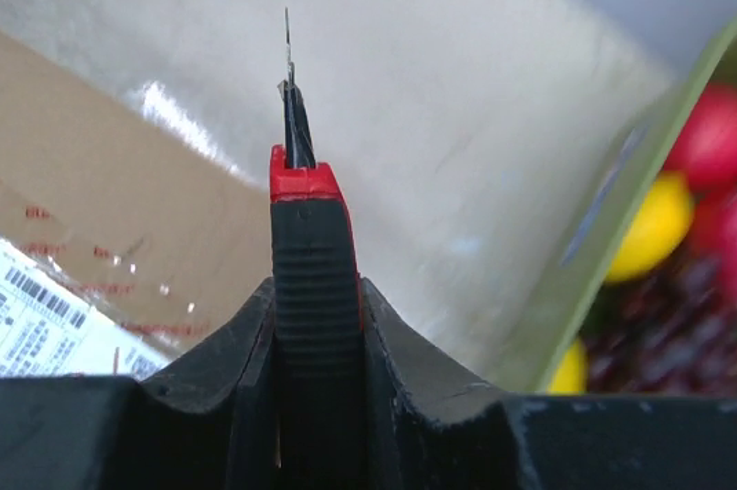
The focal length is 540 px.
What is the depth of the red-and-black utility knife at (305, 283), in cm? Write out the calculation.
Real size ≈ 1.6 cm
Opposite edges: (275, 285), (359, 282)
Size in the image = √((359 - 275)² + (285 - 282)²) = 84 px
Depth = focal length · real size / size in the image = 540 · 1.6 / 84 = 10.3 cm
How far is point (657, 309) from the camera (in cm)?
37.1
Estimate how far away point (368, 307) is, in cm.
11.8
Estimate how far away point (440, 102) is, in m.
0.497
